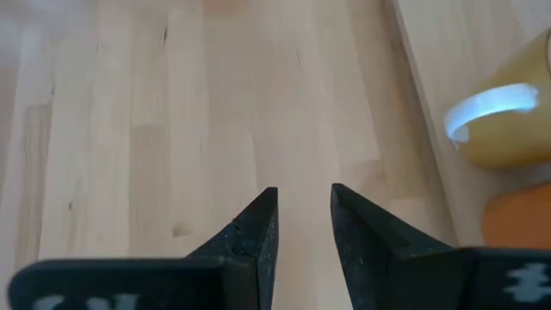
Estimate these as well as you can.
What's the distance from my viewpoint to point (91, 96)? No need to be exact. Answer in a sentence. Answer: Point (91, 96) sits about 0.34 m away.
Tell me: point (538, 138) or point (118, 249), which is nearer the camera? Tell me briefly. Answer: Point (538, 138), I think.
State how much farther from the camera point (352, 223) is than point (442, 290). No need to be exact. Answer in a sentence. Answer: I'd say 0.04 m.
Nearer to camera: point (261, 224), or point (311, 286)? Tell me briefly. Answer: Point (261, 224), by the look of it.
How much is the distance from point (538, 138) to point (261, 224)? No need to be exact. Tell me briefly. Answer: Roughly 0.22 m in a straight line.
